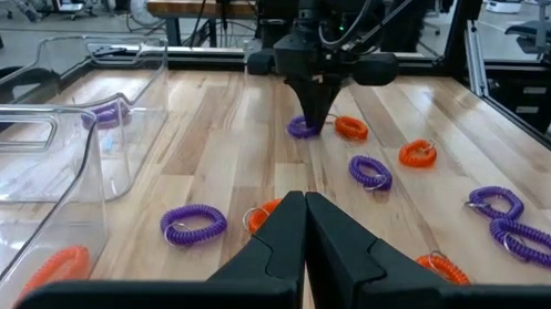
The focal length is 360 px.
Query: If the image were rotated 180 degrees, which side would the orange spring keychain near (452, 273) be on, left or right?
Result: left
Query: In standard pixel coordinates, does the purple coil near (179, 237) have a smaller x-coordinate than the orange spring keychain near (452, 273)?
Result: yes
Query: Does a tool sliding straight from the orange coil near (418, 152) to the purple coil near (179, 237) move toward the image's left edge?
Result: yes
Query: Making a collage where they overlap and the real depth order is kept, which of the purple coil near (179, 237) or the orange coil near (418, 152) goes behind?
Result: the orange coil
